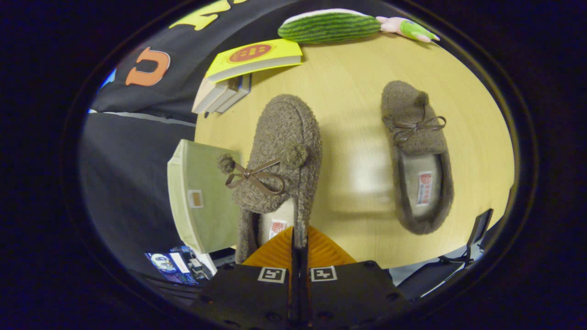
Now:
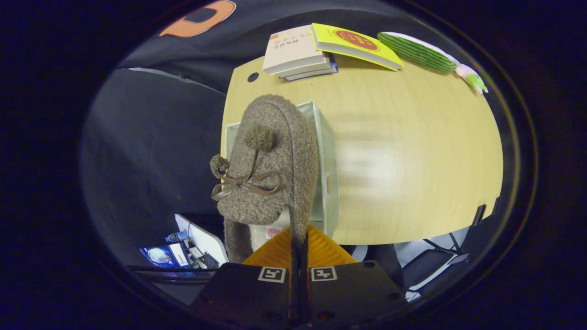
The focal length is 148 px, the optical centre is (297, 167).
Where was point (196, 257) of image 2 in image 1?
[196, 267]
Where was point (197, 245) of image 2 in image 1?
[197, 257]
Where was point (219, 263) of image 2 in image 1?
[212, 273]
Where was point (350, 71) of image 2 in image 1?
[258, 86]
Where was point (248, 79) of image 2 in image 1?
[204, 117]
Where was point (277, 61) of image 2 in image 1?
[198, 103]
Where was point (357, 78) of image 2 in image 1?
[263, 91]
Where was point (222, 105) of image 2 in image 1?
hidden
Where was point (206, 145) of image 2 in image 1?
hidden
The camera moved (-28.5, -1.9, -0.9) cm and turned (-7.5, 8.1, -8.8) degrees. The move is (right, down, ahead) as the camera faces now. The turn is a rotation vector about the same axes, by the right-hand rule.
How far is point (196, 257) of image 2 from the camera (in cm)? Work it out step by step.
Same point in image 1: (196, 267)
Lens distortion: too large to triangulate
Estimated depth ~ 59.2 cm
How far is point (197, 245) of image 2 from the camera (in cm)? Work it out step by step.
Same point in image 1: (197, 257)
Lens distortion: too large to triangulate
Estimated depth ~ 64.7 cm
